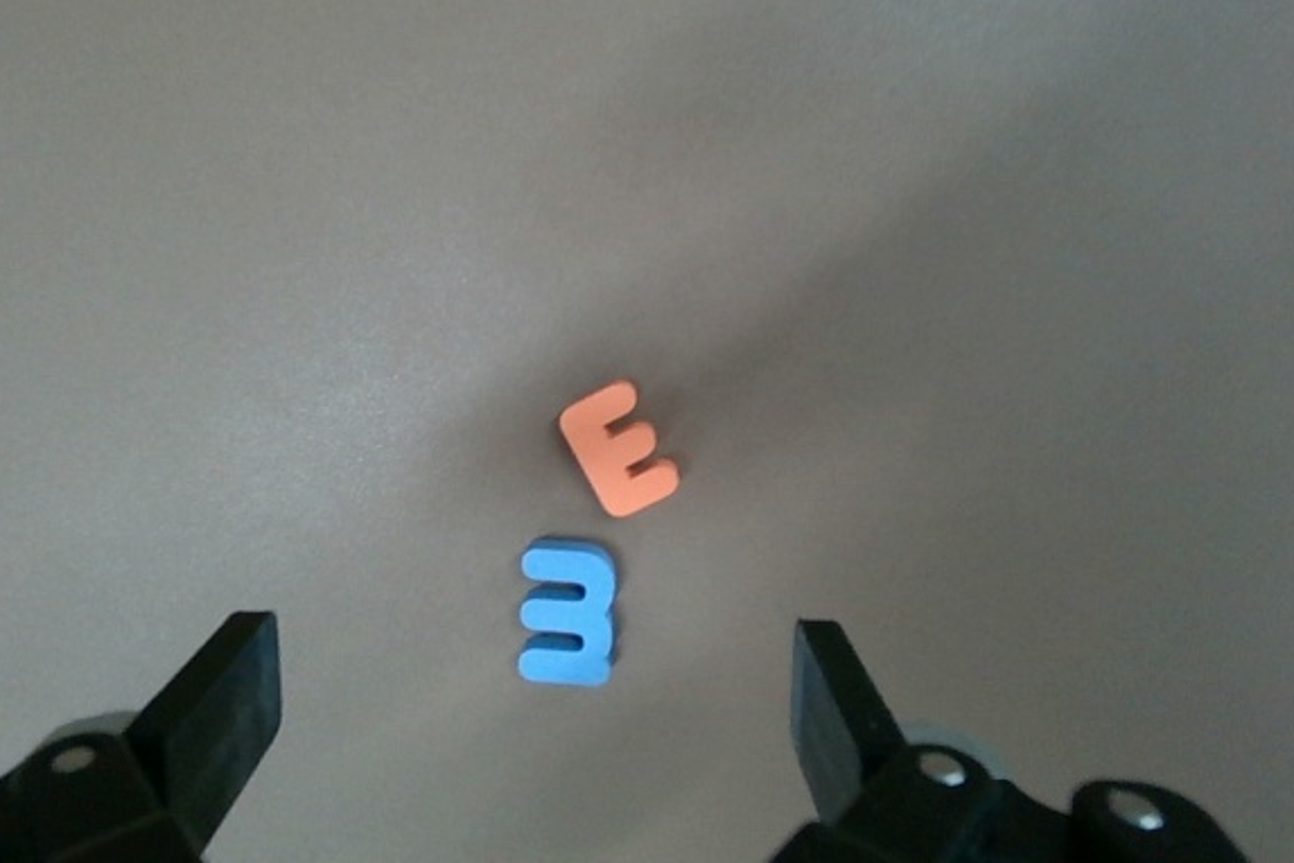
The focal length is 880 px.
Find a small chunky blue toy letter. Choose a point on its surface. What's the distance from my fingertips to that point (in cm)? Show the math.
Where the fingertips would meet: at (536, 661), depth ≈ 16.4 cm
Small chunky blue toy letter: at (567, 613), depth ≈ 22.9 cm
Forward = object depth − fingertip depth = 22.9 − 16.4 = 6.5 cm
Right of the fingertips ≈ 0.4 cm
Down from the fingertips ≈ 1.2 cm
Total distance = √(forward² + right² + down²) = √(6.5² + 0.4² + 1.2²) = 6.6 cm
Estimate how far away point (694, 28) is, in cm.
21.8
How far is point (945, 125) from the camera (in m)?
0.216
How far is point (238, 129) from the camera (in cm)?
22.8
